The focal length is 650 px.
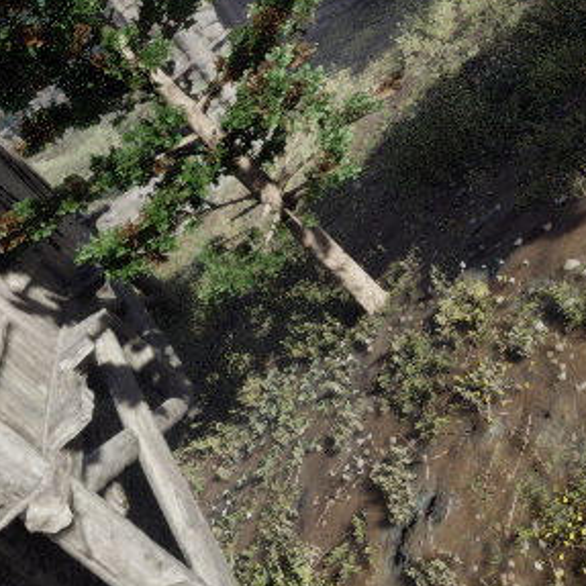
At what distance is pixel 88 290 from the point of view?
357 inches

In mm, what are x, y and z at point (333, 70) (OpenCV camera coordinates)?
(1064, -5795, 16187)

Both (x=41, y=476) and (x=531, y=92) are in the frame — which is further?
(x=531, y=92)

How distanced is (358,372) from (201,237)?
9.77m

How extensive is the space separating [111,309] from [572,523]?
7880mm

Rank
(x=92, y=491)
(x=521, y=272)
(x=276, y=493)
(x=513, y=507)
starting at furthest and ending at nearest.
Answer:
(x=276, y=493)
(x=521, y=272)
(x=92, y=491)
(x=513, y=507)

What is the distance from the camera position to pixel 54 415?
19.4 feet

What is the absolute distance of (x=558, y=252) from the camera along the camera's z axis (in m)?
6.23

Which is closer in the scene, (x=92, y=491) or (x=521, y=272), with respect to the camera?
(x=92, y=491)

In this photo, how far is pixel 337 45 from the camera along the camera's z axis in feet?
60.5

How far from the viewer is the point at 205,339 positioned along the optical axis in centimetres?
1261

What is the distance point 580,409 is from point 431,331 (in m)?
2.26

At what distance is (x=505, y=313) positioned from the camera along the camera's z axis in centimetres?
636

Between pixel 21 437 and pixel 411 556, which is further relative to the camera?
pixel 411 556

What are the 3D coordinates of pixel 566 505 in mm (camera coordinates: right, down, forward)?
(1868, 1397, 4803)

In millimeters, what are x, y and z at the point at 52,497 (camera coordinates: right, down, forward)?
(-1762, 1439, 5083)

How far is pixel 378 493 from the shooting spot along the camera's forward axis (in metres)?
6.54

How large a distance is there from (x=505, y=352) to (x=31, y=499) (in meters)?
4.09

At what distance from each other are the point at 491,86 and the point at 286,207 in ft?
14.4

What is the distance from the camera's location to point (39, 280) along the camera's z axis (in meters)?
8.59

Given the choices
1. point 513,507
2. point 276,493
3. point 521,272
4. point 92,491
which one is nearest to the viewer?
point 513,507

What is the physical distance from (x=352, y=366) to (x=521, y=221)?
269 centimetres

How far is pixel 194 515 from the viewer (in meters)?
7.10
